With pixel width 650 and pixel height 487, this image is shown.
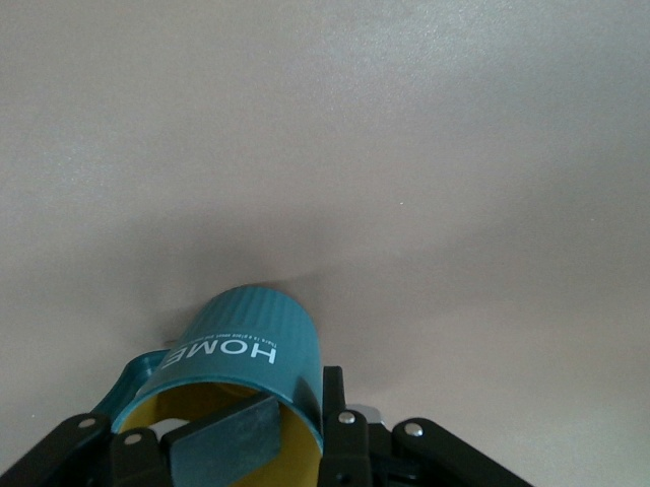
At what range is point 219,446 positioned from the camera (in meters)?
0.105

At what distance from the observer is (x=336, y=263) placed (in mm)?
224

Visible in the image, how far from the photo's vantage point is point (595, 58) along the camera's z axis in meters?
0.200

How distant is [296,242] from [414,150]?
0.082 meters

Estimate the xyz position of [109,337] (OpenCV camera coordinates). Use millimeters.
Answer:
(-130, 55, 232)

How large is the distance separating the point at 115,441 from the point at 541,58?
0.797 ft

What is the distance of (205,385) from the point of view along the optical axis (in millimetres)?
218

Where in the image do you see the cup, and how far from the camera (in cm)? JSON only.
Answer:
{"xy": [244, 330], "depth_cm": 16.6}

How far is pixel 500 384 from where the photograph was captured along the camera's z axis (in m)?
0.248

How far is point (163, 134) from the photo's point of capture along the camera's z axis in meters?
0.203

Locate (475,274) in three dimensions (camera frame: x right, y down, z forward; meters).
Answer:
(0.086, 0.017, 0.229)

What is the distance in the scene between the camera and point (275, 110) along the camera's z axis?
7.94 inches

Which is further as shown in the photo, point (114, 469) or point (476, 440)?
point (476, 440)

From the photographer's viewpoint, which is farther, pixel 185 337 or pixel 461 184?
pixel 461 184

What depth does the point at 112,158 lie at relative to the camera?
205mm

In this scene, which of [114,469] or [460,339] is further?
[460,339]

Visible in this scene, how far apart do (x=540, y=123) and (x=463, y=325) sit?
12.1 centimetres

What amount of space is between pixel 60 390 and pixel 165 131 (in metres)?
0.173
